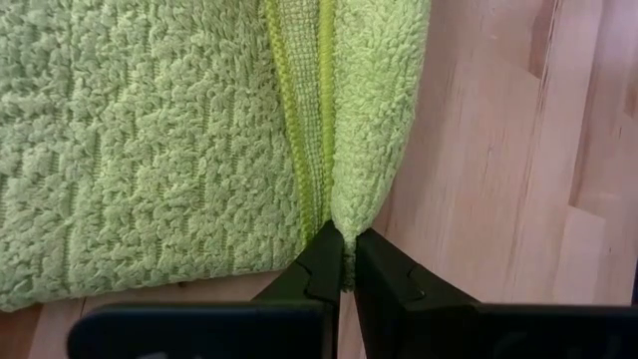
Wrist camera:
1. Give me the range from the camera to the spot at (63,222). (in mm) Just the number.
75
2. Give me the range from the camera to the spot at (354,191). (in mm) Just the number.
97
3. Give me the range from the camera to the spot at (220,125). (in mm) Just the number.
90
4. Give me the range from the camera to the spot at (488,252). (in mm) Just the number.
138
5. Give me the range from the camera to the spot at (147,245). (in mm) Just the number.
85
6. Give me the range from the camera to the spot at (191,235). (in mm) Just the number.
89
